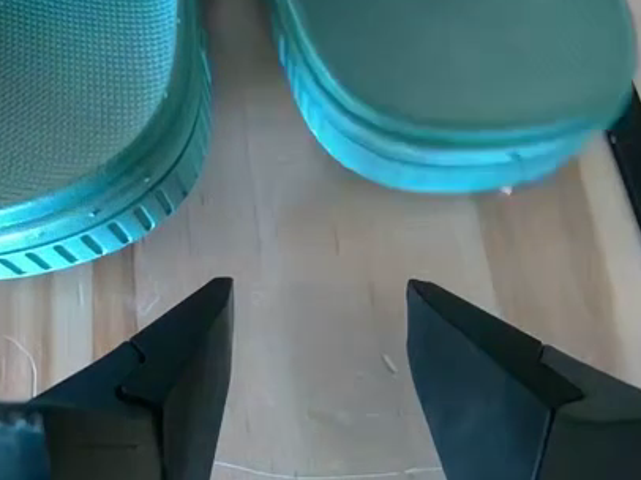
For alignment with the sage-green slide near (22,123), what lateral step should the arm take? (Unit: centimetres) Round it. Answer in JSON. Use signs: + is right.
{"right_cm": -7}
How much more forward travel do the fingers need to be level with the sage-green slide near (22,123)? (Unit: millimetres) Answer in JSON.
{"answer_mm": 12}
